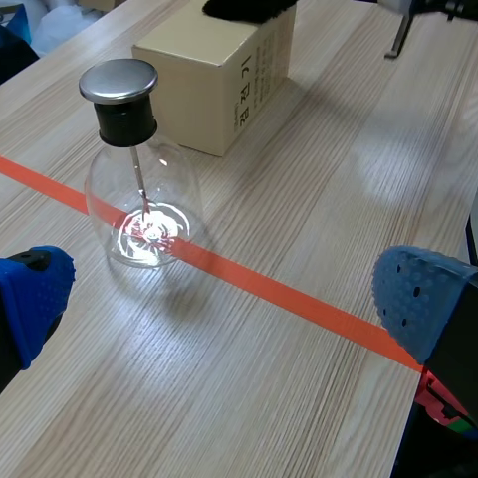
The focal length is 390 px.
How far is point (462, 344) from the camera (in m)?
0.08
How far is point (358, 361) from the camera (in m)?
0.28
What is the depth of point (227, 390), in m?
0.27
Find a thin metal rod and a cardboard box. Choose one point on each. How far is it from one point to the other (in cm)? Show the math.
Thin metal rod: pixel (133, 149), depth: about 26.7 cm
Cardboard box: pixel (220, 69), depth: about 33.5 cm
Difference across the image: about 10.8 cm
Depth difference = 33.5 - 26.7 = 6.8 cm
Distance = sqrt(difference across the image^2 + depth difference^2) = sqrt(10.8^2 + 6.8^2) = 12.8 cm
